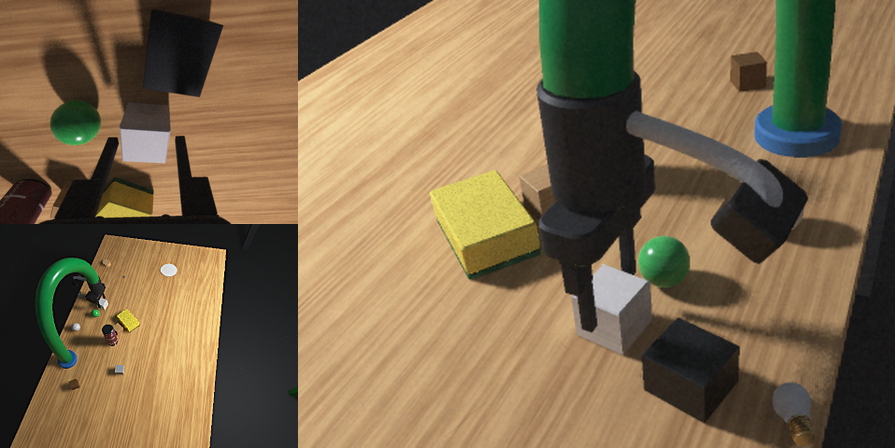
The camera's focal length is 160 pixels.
| more distant: the block at (145, 133) or the sponge at (125, 200) | sponge |
| the ball at (75, 122) camera distance (cm) | 14 |
| the ball at (75, 122) to the block at (145, 133) dist (cm) | 6 |
| sensor-to-surface at (53, 67) distance (cm) | 16 |
| the surface at (88, 160) distance from viewpoint (cm) | 23 |
| the surface at (279, 146) depth (from camera) (cm) | 19 |
